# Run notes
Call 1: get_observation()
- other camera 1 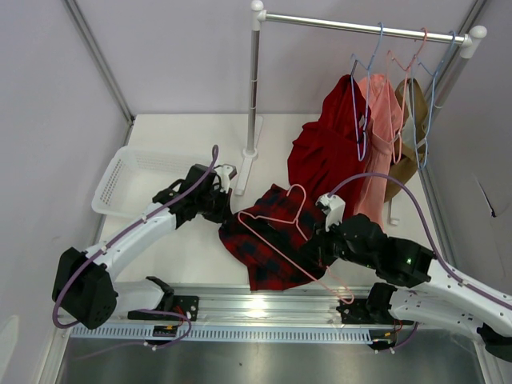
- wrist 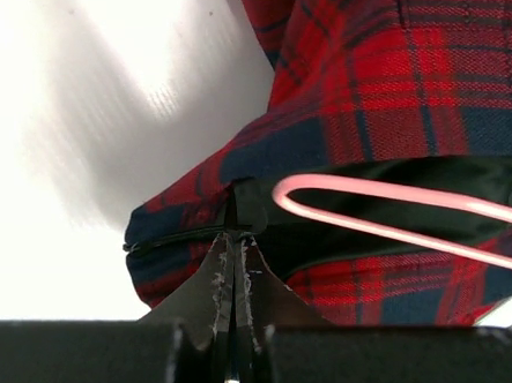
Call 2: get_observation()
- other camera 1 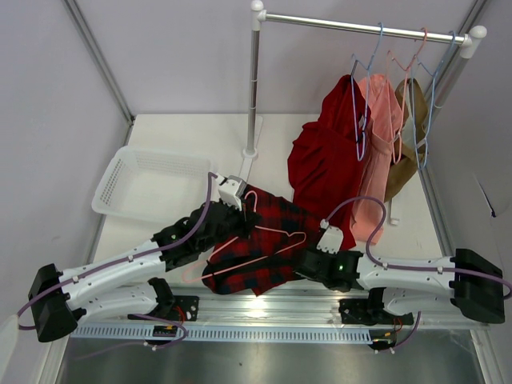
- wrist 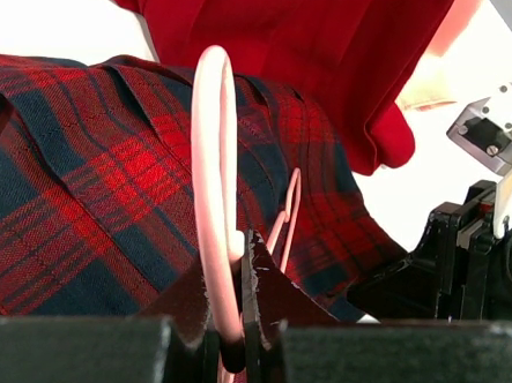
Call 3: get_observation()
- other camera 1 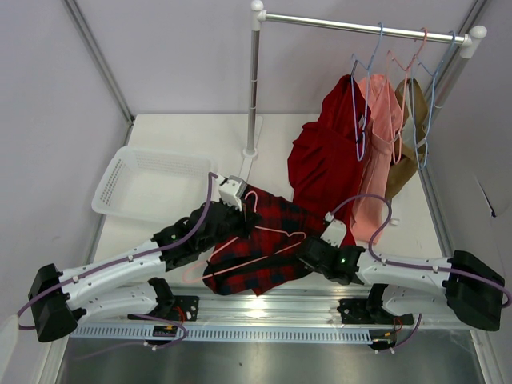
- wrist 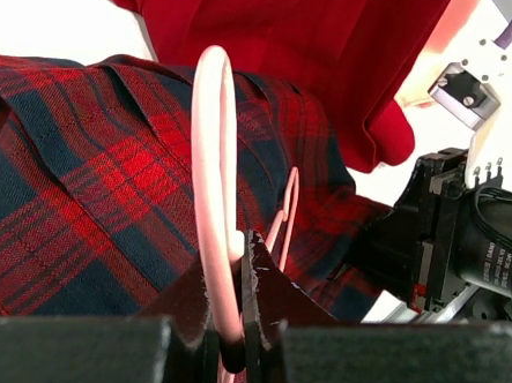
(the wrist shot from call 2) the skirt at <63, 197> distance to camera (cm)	20.3
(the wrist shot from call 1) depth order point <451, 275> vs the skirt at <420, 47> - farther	point <451, 275>
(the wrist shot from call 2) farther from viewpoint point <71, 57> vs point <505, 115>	point <71, 57>
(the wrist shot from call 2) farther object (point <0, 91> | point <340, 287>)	point <340, 287>
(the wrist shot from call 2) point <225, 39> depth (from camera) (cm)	34.4
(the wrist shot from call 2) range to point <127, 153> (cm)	22.3
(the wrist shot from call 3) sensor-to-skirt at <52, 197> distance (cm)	20.1
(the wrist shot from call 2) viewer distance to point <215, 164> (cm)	8.4
